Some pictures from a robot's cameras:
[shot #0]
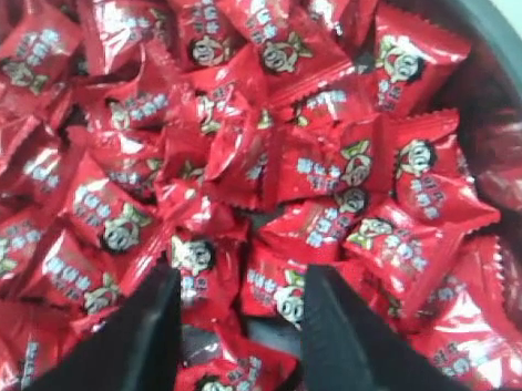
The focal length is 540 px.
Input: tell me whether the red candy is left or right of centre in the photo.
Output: right
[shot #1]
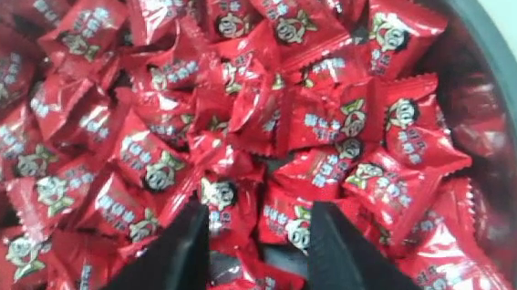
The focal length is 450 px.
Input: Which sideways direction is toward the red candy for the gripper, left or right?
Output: right
